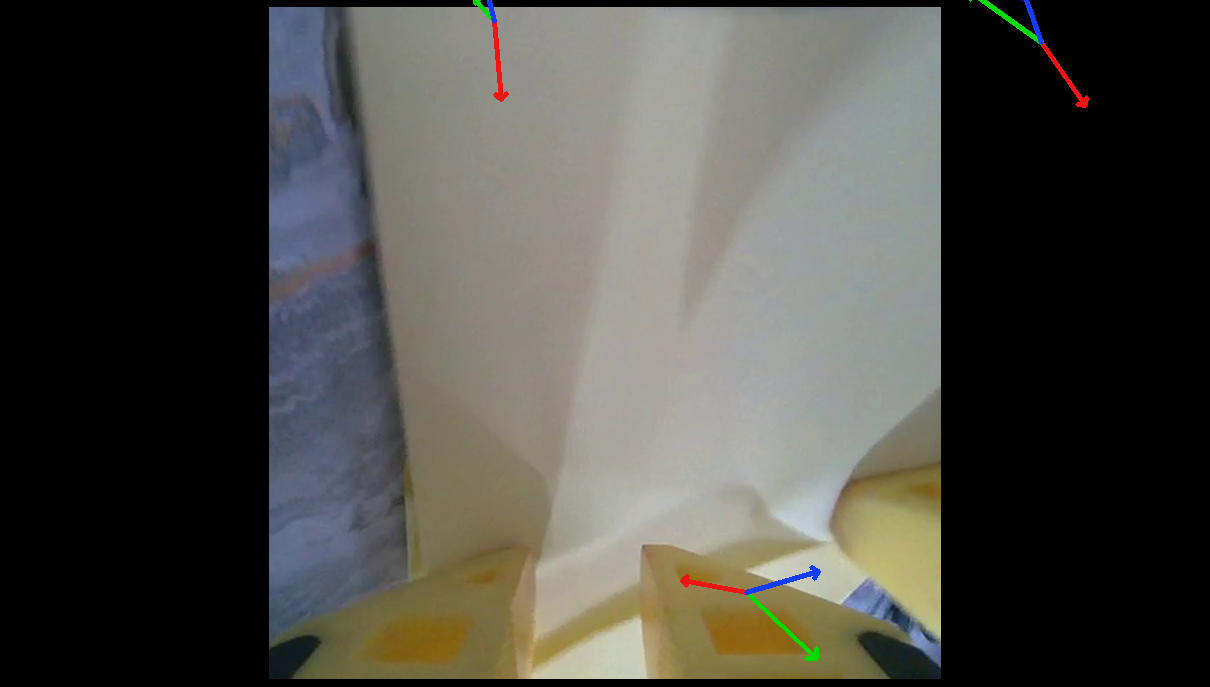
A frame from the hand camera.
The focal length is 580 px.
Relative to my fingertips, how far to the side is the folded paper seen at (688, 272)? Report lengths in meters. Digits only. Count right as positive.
0.016

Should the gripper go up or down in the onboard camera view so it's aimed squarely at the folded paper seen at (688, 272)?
up

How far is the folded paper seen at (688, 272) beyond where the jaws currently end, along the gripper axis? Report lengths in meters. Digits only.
0.022

